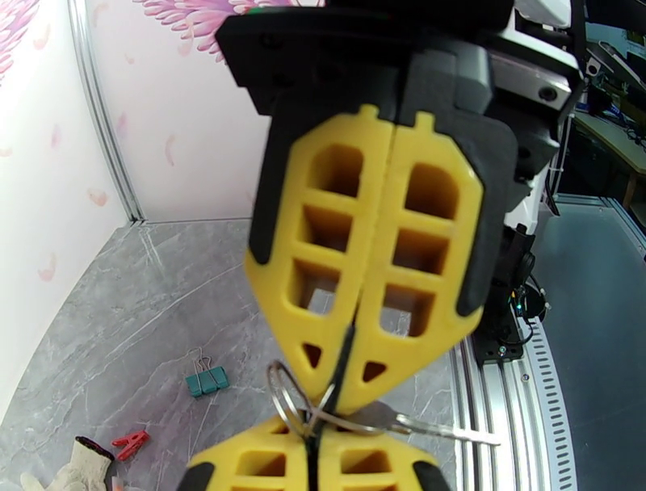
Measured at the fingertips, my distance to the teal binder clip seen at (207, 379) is 35 cm.
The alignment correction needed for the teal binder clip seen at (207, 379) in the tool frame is 14 cm to the left and 24 cm down.
